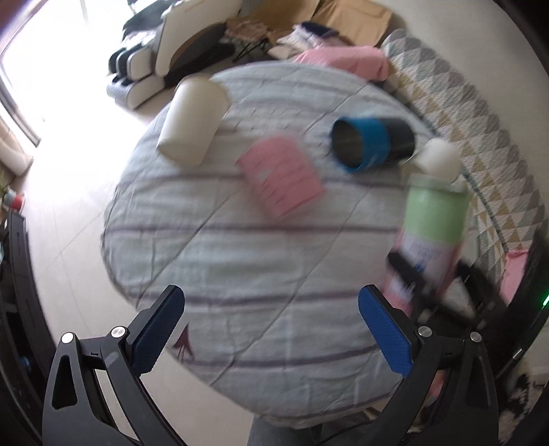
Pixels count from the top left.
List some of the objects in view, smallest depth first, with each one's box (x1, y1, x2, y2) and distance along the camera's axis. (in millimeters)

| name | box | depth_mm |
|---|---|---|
| pink box | [237, 136, 325, 218] | 169 |
| white paper cup | [157, 75, 230, 167] | 184 |
| white paper cup | [400, 138, 461, 184] | 200 |
| blue and black cup | [331, 117, 416, 172] | 214 |
| pink cloth | [294, 46, 388, 81] | 744 |

